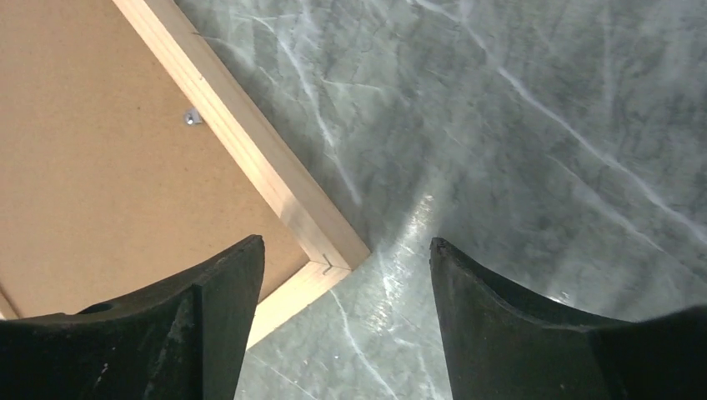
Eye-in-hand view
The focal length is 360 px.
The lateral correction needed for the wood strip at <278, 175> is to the left.
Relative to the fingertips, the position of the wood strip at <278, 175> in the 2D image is higher.
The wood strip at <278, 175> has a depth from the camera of 15.5cm.
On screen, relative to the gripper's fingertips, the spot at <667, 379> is lower.
